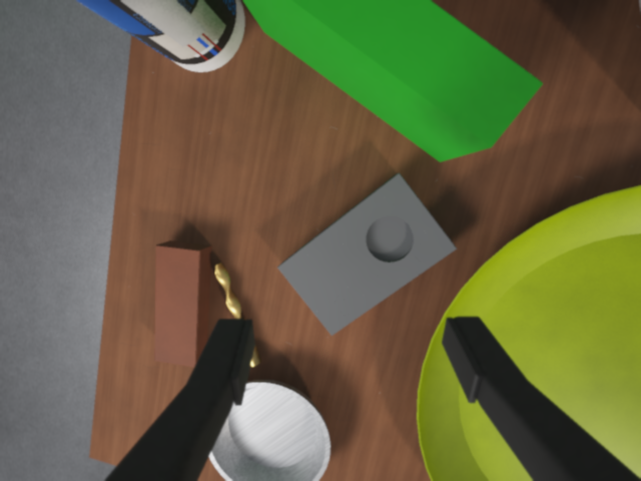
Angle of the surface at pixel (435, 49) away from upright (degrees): 90
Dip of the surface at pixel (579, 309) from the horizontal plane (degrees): 0
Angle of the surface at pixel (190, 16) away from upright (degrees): 0
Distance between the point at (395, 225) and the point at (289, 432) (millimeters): 172
